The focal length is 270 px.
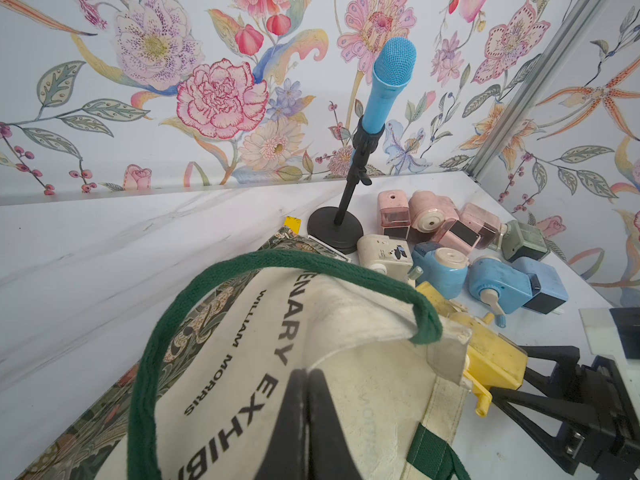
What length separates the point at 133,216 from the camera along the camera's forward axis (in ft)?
1.464

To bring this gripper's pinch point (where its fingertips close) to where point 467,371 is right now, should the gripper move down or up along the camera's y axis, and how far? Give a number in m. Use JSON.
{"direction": "down", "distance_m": 0.088}

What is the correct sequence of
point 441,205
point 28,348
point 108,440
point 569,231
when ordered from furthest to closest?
point 569,231
point 441,205
point 28,348
point 108,440

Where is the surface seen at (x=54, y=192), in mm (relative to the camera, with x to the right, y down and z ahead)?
(-475, -80, 458)

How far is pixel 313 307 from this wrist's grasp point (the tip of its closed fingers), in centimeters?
5.0

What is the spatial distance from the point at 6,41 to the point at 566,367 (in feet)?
2.492

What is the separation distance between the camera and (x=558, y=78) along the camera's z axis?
2.164 ft

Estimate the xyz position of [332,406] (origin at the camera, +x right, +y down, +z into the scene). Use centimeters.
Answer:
(0.3, 4.5, 7.8)

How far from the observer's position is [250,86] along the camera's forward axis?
18.12 inches

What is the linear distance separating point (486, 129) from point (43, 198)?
102.9 centimetres

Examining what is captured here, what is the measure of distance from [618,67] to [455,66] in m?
0.321

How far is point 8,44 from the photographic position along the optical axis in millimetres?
321

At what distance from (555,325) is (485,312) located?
140mm

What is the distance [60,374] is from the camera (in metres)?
0.289

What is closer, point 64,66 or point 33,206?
point 64,66

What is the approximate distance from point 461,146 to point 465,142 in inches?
0.65

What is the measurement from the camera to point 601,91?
23.48 inches

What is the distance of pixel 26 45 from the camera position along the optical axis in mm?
327

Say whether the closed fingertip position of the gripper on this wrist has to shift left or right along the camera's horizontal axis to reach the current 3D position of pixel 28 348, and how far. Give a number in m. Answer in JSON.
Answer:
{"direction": "left", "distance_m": 0.331}

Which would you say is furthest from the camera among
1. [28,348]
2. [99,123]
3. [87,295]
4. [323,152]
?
[323,152]

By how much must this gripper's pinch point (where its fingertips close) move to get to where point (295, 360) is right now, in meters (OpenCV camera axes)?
(-0.008, 0.005, 0.033)

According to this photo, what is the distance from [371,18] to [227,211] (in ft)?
1.336

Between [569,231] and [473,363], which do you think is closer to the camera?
[473,363]

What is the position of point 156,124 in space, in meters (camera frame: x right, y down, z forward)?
(-0.281, -0.186, 0.445)

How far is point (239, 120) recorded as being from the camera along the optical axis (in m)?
0.492

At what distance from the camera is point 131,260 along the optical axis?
394 millimetres

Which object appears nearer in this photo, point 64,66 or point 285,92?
point 64,66
